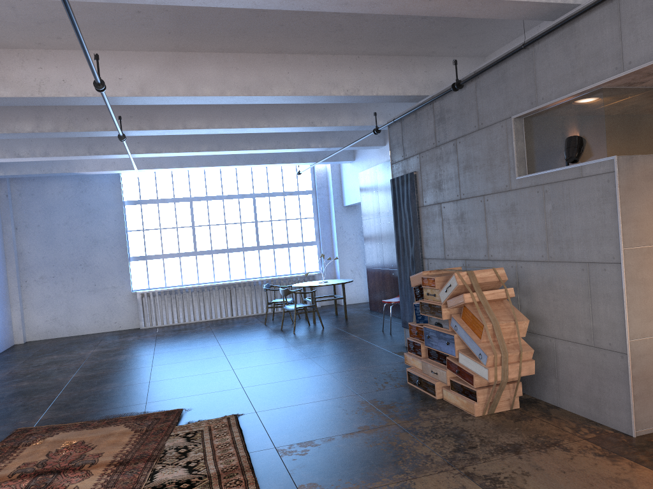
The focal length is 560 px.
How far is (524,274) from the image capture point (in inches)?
215

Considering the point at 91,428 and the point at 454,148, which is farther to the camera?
the point at 454,148

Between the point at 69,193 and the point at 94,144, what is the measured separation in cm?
372

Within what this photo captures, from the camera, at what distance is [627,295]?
14.0 ft

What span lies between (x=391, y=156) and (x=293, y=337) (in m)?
3.80

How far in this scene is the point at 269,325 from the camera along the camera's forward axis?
11823 millimetres

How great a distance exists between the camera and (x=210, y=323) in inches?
508

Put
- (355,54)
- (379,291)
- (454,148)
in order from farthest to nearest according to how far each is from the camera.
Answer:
(379,291) > (355,54) > (454,148)

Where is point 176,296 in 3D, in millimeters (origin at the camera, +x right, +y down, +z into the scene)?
(-4087, 933, 13300)

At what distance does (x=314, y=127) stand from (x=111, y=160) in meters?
5.12

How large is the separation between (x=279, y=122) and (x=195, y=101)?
6.79ft

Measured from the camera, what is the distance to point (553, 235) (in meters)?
4.99

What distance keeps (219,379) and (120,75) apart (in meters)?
3.87

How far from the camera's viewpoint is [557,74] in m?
4.75

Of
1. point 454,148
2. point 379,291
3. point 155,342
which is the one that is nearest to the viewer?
point 454,148

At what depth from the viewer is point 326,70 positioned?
694 centimetres

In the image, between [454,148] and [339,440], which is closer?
[339,440]

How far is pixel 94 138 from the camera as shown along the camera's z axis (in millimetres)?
9648

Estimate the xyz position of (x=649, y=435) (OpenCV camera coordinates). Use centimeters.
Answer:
(229, 136, 431)

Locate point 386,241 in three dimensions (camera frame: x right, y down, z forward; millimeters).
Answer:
(743, -313, 11597)

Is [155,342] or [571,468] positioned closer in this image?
[571,468]

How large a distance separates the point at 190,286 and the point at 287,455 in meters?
9.47

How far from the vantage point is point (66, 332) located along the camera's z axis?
41.9 ft
